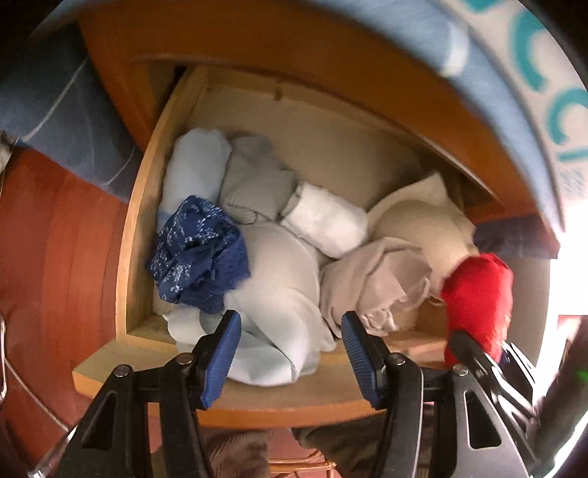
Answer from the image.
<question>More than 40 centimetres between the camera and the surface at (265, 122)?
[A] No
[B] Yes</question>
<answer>A</answer>
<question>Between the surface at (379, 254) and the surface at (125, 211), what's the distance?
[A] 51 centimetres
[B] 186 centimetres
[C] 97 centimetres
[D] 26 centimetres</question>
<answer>A</answer>
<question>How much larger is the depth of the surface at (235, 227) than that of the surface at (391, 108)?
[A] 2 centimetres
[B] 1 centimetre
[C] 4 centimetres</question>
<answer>C</answer>
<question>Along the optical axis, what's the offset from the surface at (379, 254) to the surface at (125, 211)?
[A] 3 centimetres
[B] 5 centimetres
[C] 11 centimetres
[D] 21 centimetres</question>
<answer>D</answer>
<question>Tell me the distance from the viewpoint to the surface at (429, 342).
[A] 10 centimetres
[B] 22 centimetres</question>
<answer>B</answer>
